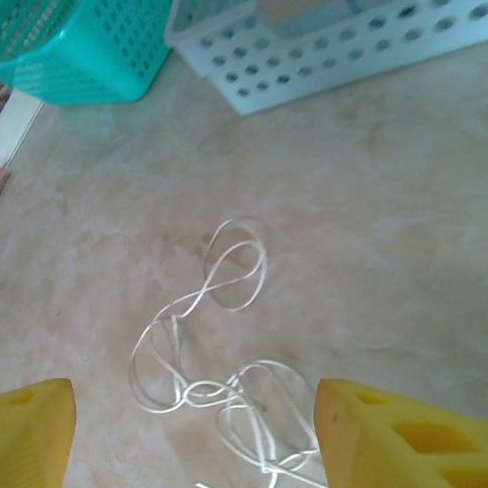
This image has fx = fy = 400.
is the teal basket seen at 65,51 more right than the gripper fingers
Nope.
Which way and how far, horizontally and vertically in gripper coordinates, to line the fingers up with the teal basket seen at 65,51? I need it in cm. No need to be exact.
left by 10, then up by 8
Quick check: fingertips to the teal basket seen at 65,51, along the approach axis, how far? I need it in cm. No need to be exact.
28
